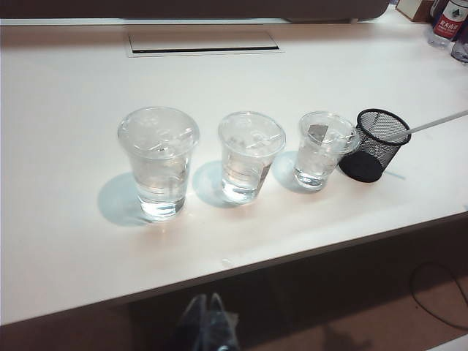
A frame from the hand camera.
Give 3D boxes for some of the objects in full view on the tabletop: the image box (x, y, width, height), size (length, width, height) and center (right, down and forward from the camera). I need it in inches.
clear plastic cup: [118, 107, 82, 113], [3.6, 3.1, 5.9], [-3.9, -0.2, 18.0] in
clear plastic cup: [219, 111, 67, 92], [3.5, 3.1, 5.0], [0.7, -0.7, 19.9] in

